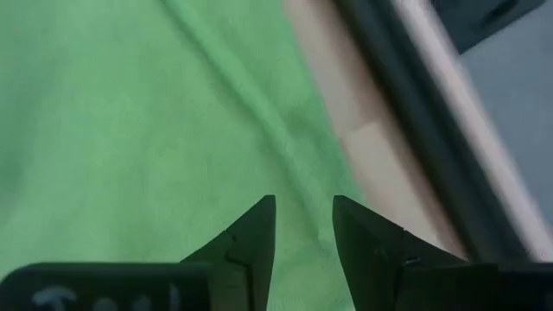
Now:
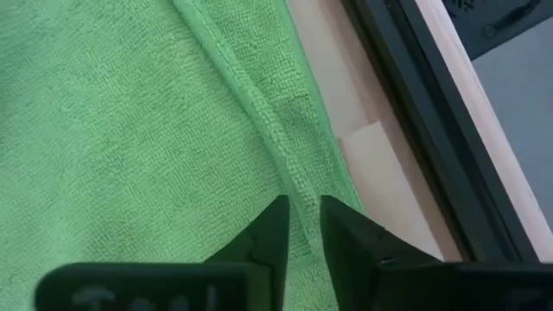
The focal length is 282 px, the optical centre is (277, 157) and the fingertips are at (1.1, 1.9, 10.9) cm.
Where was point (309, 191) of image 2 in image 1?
[316, 190]
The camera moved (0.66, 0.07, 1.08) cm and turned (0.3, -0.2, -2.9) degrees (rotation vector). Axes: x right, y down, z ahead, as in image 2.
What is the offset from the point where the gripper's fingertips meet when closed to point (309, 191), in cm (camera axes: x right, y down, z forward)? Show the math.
In image 1: (316, 190)
Lens distortion: small
Corrected for the turn = (316, 190) rotated by (-0.3, 0.2, 2.9) degrees = (315, 193)
Shift in x = 315 - 309 = 6 px, too small to triangulate
Depth by eye ≈ 13.1 cm
Right of the camera = (x - centre x) × depth / focal length = (309 - 277) × 13.1 / 282 = 1.5 cm
Down from the camera = (y - centre y) × depth / focal length = (191 - 157) × 13.1 / 282 = 1.6 cm
From the fingertips = (right, down, depth) - fingertips = (1.5, 1.6, 13.1) - (1.1, 1.9, 10.9) = (0.4, -0.3, 2.2) cm
Between the fingers? no
